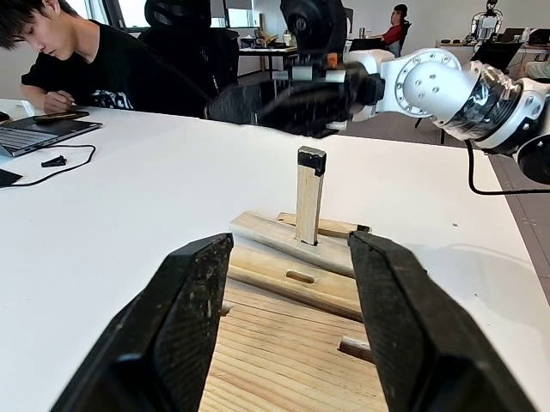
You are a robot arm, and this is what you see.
Tell me which of the point at <310, 65> and the point at <51, 159> sits nearer to the lens. The point at <310, 65>
distance the point at <27, 170> and the point at <51, 159> 5.5cm
Need to know the nearer one: the point at <27, 170> or the point at <413, 273>. The point at <413, 273>
